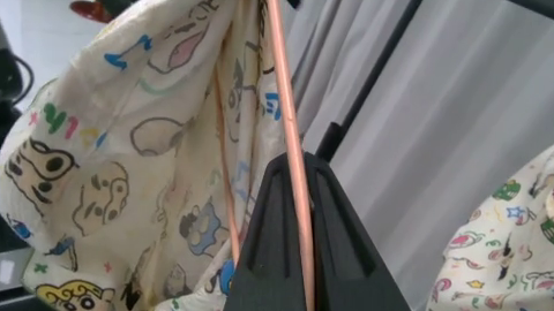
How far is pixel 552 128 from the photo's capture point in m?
1.10

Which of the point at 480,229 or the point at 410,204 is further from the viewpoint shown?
the point at 410,204

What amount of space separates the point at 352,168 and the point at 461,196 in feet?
1.75

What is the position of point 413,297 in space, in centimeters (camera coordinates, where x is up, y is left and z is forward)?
(-56.8, -54.2, 147.0)

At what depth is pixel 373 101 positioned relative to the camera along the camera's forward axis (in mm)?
1640

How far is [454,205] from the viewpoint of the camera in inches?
53.71

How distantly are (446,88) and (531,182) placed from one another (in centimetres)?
78.9

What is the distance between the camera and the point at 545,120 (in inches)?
43.74

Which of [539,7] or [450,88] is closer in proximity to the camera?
[539,7]

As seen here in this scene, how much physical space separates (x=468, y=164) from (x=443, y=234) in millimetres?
277

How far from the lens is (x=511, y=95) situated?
118.7 cm

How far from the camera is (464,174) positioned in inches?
52.35

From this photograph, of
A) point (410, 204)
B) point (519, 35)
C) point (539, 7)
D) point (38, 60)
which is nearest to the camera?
point (539, 7)

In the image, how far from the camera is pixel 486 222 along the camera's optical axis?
2.240 ft

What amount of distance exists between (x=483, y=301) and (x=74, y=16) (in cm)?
295.8

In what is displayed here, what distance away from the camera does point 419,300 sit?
1.45 m

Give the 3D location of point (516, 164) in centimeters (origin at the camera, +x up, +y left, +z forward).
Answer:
(-2.8, -74.4, 117.7)

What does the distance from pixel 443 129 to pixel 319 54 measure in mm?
788

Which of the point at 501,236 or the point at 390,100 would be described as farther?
the point at 390,100

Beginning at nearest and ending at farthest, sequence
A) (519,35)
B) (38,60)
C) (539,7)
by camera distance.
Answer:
(539,7)
(519,35)
(38,60)

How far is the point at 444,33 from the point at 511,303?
112.3 cm

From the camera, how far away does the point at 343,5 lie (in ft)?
5.82

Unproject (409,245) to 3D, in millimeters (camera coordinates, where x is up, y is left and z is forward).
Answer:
(-372, -538, 1525)
